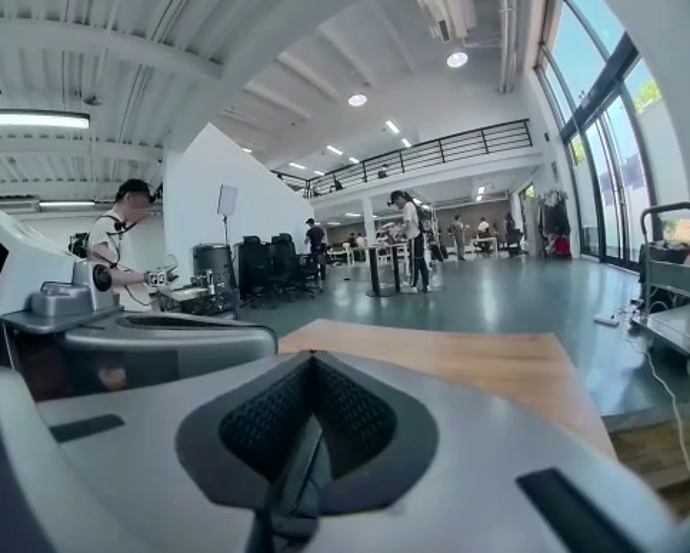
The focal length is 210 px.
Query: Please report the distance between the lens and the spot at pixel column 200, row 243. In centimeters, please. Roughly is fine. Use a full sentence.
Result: The range from the camera to the spot at pixel column 200, row 243 is 282 centimeters.
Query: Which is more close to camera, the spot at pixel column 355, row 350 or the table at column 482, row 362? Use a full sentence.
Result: Between the spot at pixel column 355, row 350 and the table at column 482, row 362, the one more in the foreground is the table at column 482, row 362.
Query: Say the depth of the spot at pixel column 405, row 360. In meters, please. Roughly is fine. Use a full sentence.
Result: Seen from the camera, the spot at pixel column 405, row 360 lies at a depth of 0.71 meters.
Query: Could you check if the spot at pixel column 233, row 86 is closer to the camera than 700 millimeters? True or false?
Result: false
